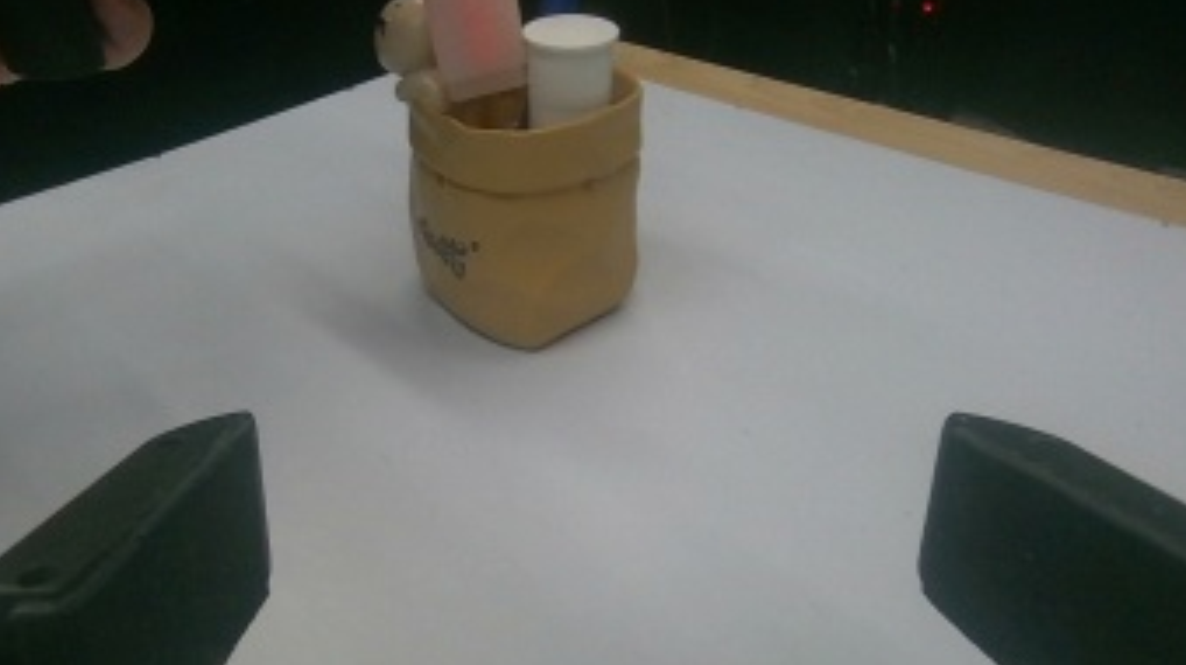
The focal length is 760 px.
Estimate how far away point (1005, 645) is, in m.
0.083
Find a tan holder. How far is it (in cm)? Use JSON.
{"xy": [519, 194], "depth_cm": 22.4}
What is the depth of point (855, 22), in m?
1.447
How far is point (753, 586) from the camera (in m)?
0.187
